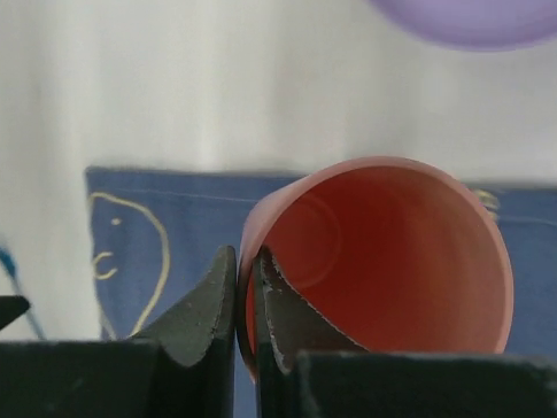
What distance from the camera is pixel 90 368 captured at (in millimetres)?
33

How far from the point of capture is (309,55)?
34.1 centimetres

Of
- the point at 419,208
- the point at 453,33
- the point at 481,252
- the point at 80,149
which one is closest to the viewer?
the point at 481,252

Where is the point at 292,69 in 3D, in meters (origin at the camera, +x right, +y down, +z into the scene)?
(0.011, -0.109, 0.349)

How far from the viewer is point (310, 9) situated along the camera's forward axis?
33.4 centimetres

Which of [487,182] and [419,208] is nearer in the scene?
[419,208]

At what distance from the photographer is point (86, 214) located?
47.7 centimetres

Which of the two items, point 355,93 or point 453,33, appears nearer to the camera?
point 453,33

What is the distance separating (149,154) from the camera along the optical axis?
0.424m

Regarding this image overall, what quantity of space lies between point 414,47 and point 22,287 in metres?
0.528

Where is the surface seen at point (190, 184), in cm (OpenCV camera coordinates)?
(-8.1, -2.3, 40.8)

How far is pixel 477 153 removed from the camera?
307 millimetres

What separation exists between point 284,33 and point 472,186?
7.07 inches

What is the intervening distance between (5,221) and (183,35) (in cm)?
34.6

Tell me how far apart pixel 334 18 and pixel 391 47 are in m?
0.048

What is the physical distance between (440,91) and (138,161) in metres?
0.278

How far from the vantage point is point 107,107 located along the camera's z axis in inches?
17.20

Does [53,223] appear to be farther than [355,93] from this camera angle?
Yes

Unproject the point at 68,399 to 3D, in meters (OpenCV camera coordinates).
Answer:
(-0.015, 0.013, 0.031)

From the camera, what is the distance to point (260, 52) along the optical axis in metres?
0.358

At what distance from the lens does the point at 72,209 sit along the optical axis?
0.486m

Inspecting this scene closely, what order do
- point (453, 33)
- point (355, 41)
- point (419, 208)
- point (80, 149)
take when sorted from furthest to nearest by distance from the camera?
point (80, 149), point (355, 41), point (453, 33), point (419, 208)

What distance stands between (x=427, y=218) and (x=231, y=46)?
0.252m
